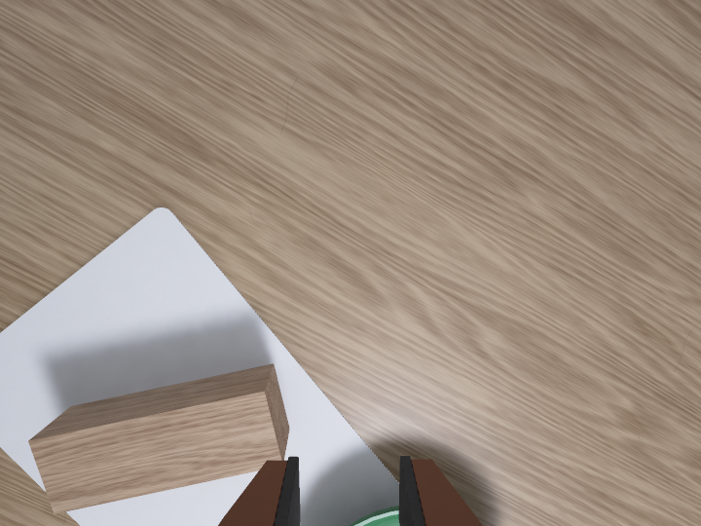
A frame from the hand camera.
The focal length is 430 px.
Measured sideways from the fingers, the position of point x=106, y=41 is 164 mm to the left.
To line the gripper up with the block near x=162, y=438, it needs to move 124 mm to the left.
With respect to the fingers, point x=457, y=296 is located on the right.
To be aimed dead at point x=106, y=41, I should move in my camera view up.
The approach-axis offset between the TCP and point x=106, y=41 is 232 mm.
